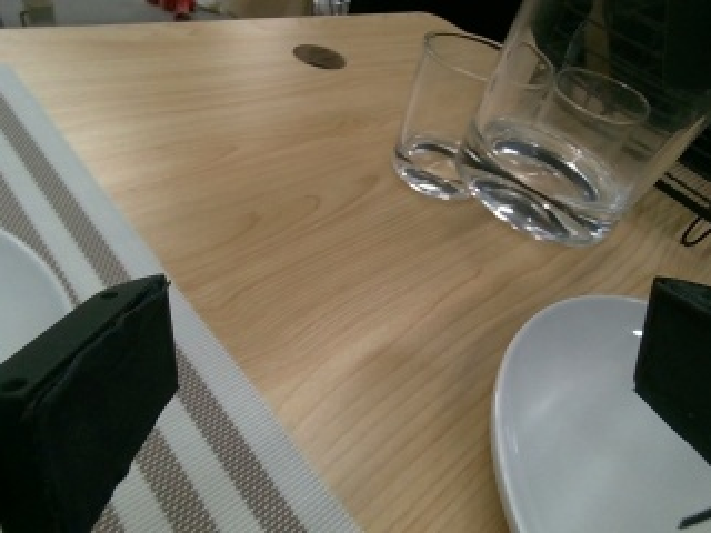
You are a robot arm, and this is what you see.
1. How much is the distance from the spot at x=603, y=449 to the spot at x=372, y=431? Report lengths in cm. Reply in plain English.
The spot at x=372, y=431 lies at a distance from the spot at x=603, y=449 of about 10.3 cm.
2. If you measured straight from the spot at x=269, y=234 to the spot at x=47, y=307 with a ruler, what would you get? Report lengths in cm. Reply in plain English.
From the spot at x=269, y=234 to the spot at x=47, y=307 it is 10.9 cm.
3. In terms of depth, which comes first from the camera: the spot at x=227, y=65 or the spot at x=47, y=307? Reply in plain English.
Of the spot at x=47, y=307 and the spot at x=227, y=65, the one nearer the lens is the spot at x=47, y=307.
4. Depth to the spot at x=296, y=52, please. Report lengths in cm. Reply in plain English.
The spot at x=296, y=52 lies at roughly 43.2 cm from the camera.
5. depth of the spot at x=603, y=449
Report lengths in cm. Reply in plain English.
The spot at x=603, y=449 appears at a camera distance of 20.6 cm.
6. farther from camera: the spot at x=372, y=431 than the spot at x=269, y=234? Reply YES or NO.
NO.
